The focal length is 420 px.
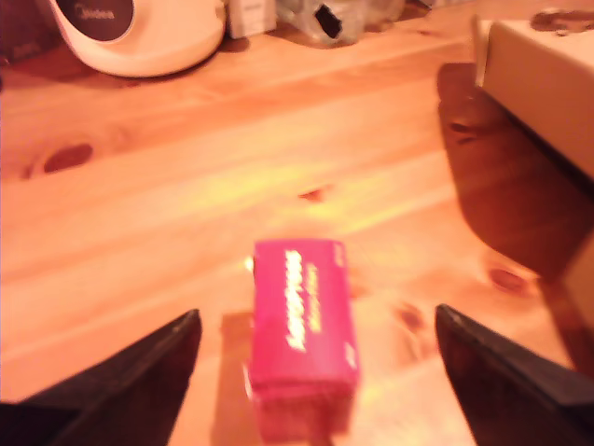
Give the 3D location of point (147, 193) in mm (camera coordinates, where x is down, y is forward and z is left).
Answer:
(-21, 297, 105)

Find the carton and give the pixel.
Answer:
(305,326)

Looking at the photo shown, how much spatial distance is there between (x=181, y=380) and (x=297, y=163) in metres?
0.227

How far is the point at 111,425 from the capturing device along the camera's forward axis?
0.082m

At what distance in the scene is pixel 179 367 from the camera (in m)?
0.111

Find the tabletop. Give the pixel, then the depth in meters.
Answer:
[186,186], 0.302 meters

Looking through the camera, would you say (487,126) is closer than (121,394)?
No

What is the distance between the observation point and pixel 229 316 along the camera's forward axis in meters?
0.234

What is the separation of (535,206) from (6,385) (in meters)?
0.328

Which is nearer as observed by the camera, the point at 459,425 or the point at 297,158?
the point at 459,425

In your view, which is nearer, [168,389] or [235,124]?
[168,389]

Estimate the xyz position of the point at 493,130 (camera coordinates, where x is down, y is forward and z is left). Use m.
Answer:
(-0.076, 0.344, -0.160)

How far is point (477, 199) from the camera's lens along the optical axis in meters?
0.293

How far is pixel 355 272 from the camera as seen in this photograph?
253 mm

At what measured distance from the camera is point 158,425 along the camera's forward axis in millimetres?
100

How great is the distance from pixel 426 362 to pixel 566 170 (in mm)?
197

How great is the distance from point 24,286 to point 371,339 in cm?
20.0

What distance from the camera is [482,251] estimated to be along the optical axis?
0.862ft

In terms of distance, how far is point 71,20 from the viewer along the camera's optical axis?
33.0 centimetres
